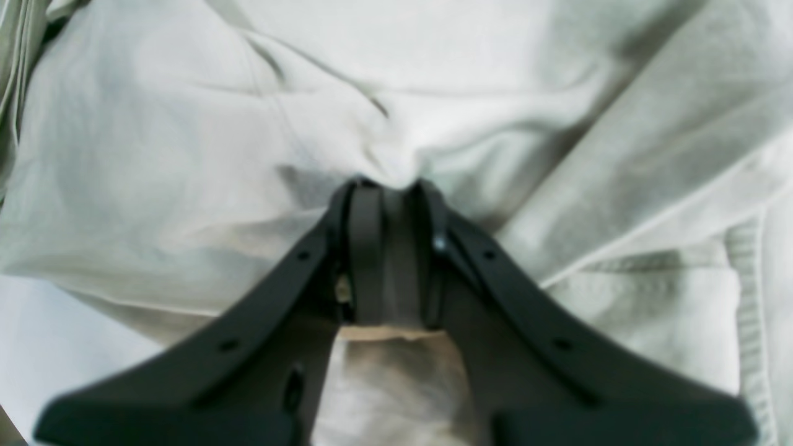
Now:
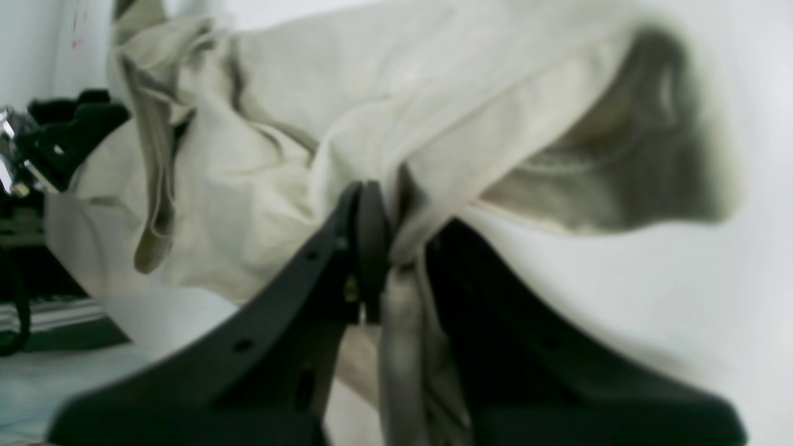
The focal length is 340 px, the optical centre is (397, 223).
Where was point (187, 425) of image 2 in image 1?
on the gripper
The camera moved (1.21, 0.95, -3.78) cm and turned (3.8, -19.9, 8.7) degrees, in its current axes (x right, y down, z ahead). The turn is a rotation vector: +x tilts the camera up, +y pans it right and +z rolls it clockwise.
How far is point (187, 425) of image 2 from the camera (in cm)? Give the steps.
In image 1: it moves with the camera, so can't triangulate
Estimated depth: about 3.9 cm
